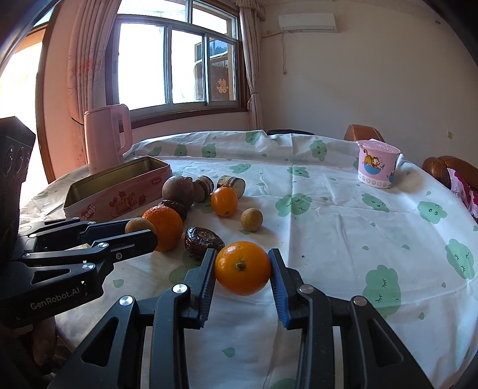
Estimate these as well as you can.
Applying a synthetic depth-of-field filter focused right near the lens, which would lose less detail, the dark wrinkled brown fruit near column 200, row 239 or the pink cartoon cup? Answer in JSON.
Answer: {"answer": "the dark wrinkled brown fruit"}
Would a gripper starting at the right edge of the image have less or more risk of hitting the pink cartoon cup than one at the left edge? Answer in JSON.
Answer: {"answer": "more"}
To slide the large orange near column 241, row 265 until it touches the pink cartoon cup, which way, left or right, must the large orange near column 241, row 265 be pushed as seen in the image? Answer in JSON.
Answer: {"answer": "right"}
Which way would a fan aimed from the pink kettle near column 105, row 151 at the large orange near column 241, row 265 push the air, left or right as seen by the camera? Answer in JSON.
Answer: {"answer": "right"}
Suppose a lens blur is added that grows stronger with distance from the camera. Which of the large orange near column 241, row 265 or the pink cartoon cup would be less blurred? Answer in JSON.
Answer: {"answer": "the large orange"}
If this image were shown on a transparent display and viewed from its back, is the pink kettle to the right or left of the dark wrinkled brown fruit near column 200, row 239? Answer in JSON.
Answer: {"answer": "right"}
